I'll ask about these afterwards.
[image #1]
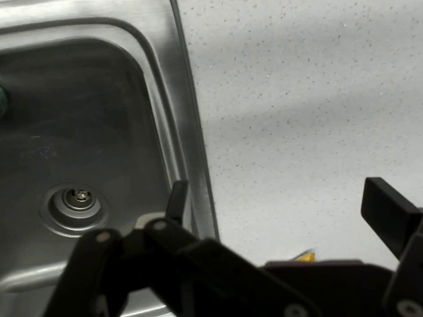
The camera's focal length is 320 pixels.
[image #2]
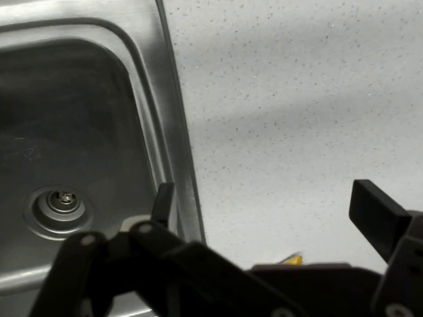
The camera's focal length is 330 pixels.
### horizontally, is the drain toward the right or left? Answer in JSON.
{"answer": "left"}

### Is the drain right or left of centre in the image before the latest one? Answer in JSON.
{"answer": "left"}

